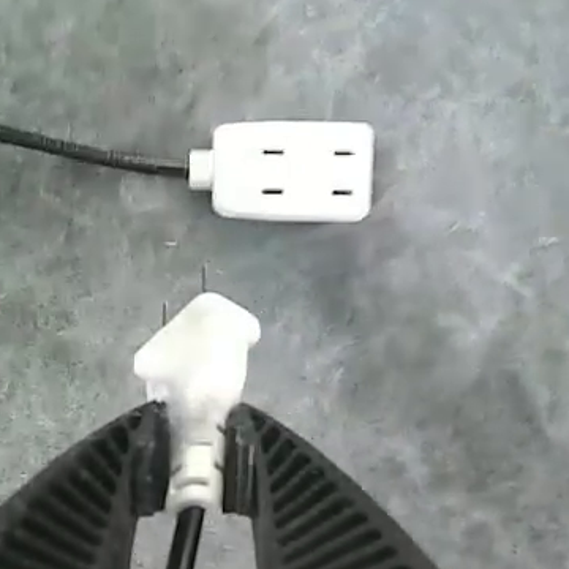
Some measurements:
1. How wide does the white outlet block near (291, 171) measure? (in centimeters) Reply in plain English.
The true width of the white outlet block near (291, 171) is 3.1 centimeters.
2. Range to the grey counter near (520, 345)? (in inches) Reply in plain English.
The grey counter near (520, 345) lies at roughly 10.1 inches from the camera.
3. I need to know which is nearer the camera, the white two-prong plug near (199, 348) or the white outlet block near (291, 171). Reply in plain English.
Checking the white two-prong plug near (199, 348) against the white outlet block near (291, 171), the one with less depth is the white two-prong plug.
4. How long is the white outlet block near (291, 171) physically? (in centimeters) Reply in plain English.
At its longest, the white outlet block near (291, 171) measures roughly 5.9 centimeters.
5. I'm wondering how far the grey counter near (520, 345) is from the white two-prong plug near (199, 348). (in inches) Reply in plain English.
The distance from the white two-prong plug near (199, 348) to the grey counter near (520, 345) is 6.5 inches.
